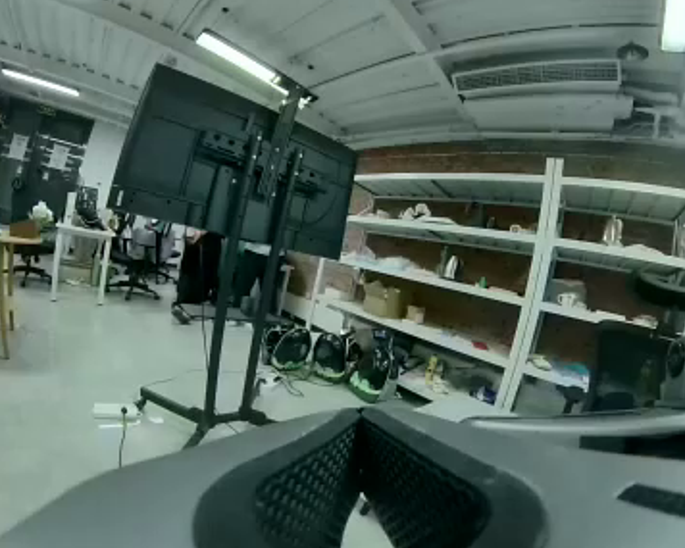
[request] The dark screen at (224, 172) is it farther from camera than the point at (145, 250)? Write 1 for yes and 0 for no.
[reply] 0
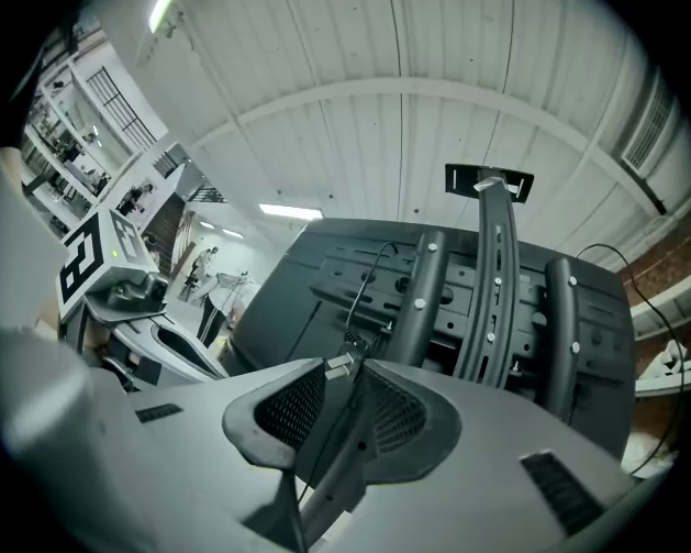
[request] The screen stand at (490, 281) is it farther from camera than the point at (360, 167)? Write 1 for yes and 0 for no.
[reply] 0
